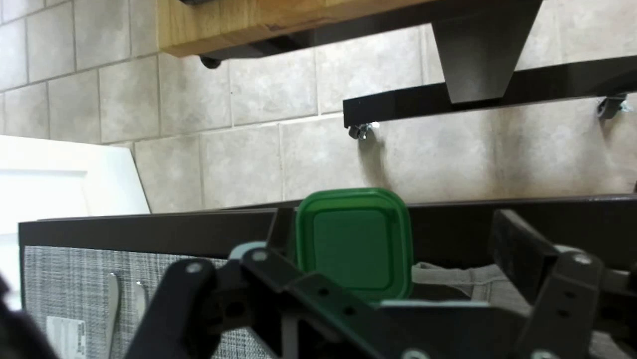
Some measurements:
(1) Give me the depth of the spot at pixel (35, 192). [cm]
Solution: 108
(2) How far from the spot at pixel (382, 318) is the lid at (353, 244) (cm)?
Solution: 19
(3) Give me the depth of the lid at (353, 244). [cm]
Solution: 27
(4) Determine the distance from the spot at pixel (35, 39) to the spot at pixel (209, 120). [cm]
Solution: 101
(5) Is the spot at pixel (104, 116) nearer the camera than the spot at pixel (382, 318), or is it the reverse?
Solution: spot at pixel (382, 318)
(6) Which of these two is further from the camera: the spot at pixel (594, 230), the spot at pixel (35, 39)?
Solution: spot at pixel (35, 39)
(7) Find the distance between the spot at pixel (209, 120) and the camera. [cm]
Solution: 123
